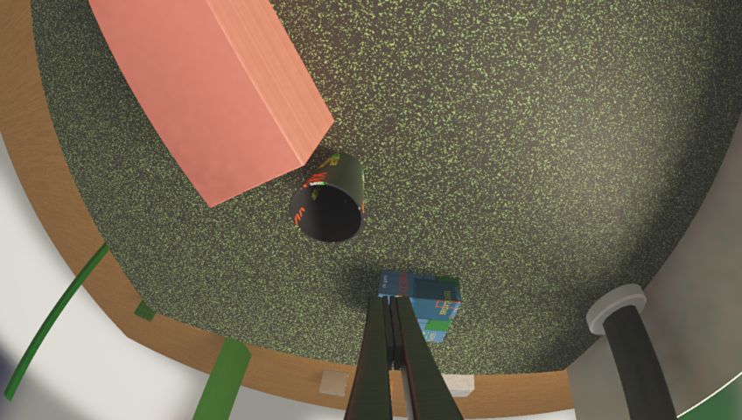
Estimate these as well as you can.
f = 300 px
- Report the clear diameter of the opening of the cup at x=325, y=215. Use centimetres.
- 4.5cm
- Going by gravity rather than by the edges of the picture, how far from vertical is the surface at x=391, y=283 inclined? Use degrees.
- 0°
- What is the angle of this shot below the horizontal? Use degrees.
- 53°
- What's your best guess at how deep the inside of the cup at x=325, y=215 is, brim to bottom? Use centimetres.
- 4.8cm
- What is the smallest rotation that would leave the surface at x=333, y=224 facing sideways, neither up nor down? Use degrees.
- 8°
